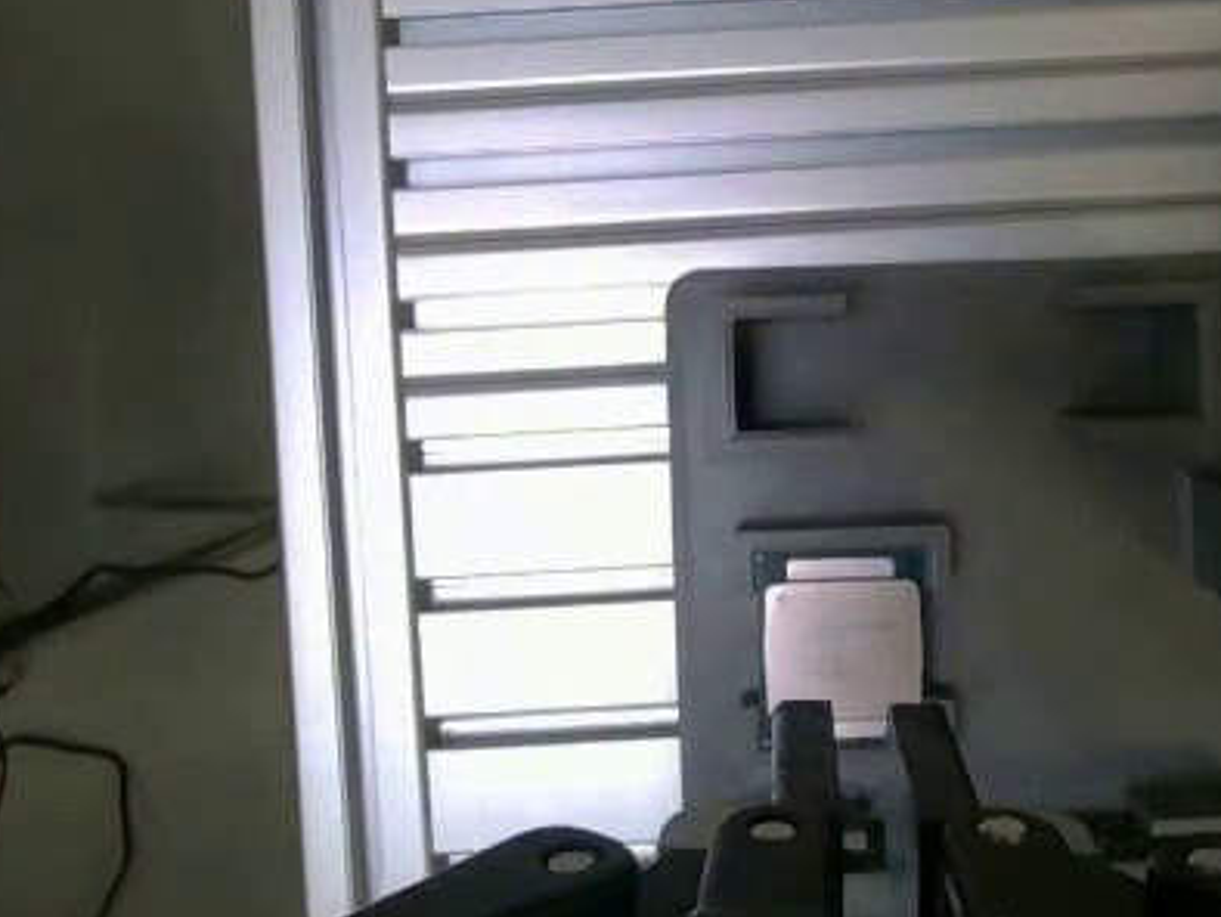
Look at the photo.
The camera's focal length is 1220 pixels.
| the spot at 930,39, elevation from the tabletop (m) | 0.000 |
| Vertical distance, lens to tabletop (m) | 0.340 |
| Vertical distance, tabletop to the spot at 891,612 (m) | 0.019 |
